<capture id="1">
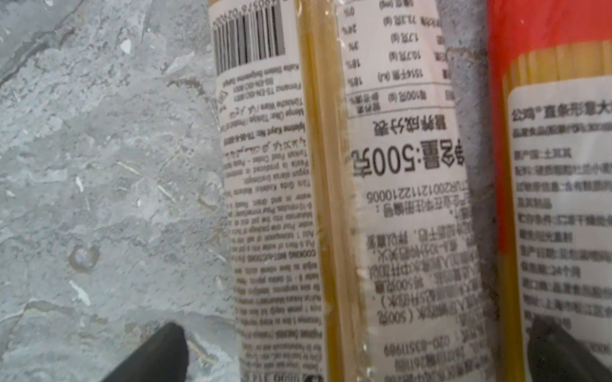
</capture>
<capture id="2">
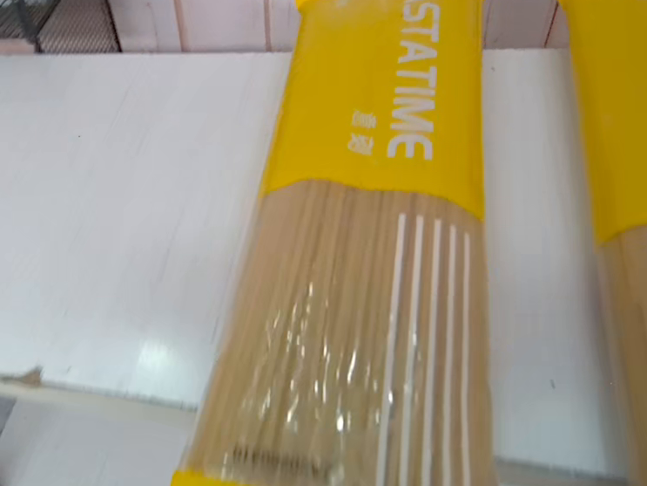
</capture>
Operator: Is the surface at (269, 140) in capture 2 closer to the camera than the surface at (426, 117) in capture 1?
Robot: No
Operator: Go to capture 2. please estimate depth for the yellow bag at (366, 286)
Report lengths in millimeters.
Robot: 191 millimeters
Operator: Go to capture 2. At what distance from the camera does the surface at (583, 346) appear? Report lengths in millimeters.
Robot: 208 millimeters
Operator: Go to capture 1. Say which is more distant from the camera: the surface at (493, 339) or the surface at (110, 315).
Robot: The surface at (110, 315)
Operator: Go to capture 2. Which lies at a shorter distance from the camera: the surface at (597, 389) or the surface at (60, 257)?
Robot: The surface at (597, 389)
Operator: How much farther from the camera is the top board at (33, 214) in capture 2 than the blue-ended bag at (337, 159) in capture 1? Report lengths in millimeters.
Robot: 141 millimeters
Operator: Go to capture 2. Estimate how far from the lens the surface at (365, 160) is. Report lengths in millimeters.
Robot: 225 millimeters
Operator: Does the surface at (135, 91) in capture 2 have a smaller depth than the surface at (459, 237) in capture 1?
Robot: No
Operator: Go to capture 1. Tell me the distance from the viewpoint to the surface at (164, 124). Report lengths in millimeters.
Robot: 154 millimeters
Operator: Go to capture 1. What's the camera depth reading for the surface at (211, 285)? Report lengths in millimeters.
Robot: 150 millimeters
